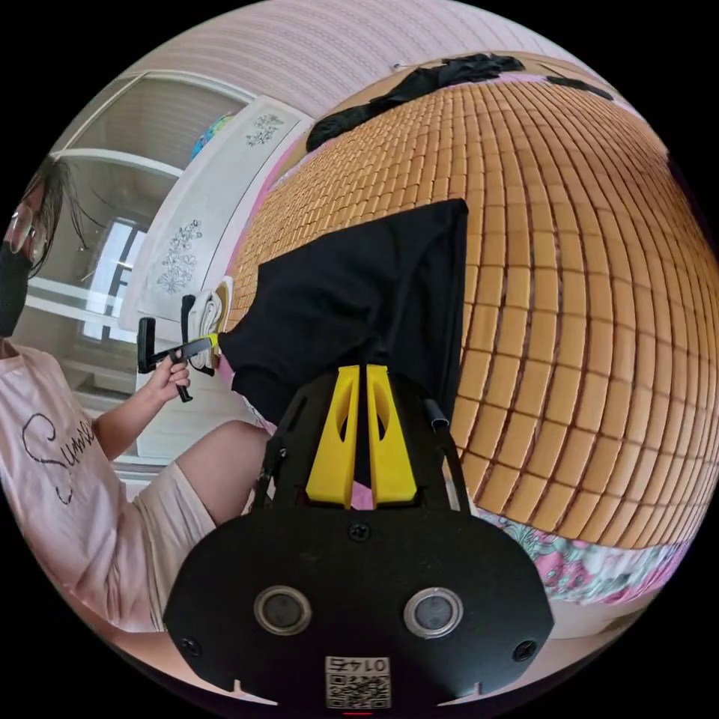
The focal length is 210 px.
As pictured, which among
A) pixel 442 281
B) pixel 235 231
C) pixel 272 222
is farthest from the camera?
pixel 235 231

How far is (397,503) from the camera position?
0.06 metres

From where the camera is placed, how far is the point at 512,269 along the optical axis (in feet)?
0.43

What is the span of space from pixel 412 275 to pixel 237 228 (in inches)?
46.97

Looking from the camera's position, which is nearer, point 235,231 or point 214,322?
point 214,322

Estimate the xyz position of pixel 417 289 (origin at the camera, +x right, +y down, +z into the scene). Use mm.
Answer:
(49, -68, 173)

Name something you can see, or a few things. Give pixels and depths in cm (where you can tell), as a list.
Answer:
- white wardrobe [202,217]: 72.2 cm
- shirt [359,284]

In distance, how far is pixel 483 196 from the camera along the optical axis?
0.15 meters

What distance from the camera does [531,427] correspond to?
111 mm

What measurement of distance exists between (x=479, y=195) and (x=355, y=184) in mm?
255

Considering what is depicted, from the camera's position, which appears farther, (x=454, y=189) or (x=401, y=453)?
(x=454, y=189)

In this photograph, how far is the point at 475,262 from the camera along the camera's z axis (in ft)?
0.51

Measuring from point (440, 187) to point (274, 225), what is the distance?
0.55m

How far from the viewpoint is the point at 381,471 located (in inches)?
2.52

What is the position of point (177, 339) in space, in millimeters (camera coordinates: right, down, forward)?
(-938, -142, 816)

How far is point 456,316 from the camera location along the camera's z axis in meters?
0.15

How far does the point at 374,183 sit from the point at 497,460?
15.88 inches

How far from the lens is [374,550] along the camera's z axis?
0.04 meters
